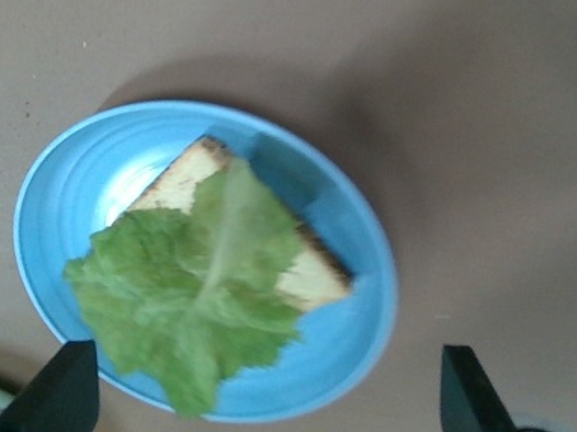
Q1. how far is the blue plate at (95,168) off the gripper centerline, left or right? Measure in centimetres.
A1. Left 10 cm.

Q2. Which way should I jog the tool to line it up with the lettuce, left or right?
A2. Left.

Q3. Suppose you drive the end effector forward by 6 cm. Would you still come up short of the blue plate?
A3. Yes.

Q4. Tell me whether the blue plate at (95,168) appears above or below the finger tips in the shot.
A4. Above.

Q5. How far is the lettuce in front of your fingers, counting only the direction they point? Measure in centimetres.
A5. 13 cm.

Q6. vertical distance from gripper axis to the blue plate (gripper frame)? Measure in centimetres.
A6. Up 3 cm.

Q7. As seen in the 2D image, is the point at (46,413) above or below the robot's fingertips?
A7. Below.

